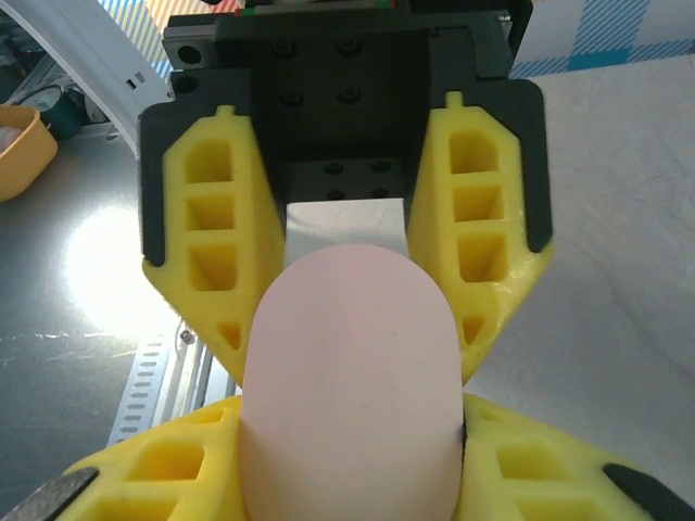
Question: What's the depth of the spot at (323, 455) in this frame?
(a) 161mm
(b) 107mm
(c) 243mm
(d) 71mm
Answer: d

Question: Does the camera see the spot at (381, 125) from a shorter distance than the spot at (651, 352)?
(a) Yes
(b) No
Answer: a

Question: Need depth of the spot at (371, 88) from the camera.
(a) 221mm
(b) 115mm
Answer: b

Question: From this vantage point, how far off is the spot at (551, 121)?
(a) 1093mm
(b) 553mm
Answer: b

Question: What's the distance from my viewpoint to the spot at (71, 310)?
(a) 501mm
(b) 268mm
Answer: a

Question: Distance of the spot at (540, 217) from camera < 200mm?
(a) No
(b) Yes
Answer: b

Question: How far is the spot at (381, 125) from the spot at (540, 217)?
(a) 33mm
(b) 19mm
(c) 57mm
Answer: c

